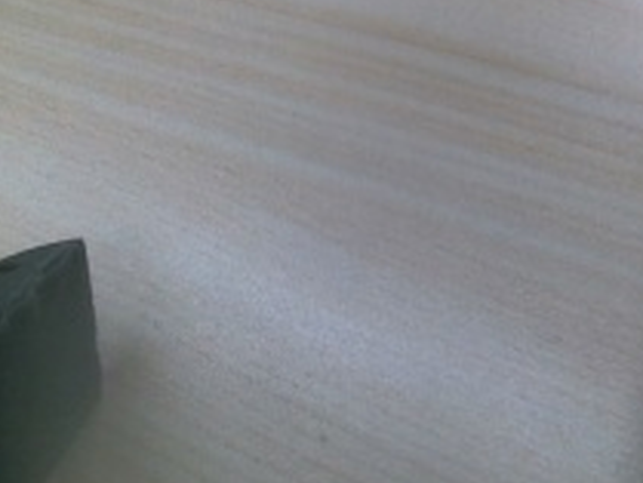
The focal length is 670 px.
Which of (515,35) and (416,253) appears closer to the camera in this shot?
(416,253)

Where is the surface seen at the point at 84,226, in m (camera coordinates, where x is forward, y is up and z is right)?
(0.118, 0.003, -0.041)

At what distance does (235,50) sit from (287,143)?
25 mm

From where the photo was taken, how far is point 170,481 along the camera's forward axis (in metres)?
0.099

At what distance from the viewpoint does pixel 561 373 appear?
0.104 m

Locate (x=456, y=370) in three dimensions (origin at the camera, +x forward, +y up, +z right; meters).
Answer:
(0.105, -0.020, 0.021)

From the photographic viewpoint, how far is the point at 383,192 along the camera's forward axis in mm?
119

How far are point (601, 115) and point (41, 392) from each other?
10.6 cm

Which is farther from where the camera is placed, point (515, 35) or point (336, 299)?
point (515, 35)

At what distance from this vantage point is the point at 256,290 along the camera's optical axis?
0.112m

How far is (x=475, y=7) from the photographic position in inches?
5.42

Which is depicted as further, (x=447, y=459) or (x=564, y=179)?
(x=564, y=179)

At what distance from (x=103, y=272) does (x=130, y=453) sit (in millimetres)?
31

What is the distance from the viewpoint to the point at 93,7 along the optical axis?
0.461ft

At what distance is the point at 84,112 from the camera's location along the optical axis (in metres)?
0.129

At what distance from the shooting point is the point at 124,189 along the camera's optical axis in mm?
121

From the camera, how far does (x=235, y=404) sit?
0.340ft

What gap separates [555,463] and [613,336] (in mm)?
23

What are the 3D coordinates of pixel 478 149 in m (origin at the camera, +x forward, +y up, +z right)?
(0.123, 0.017, 0.029)

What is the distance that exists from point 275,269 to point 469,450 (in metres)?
0.042

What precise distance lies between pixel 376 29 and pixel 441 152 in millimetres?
32
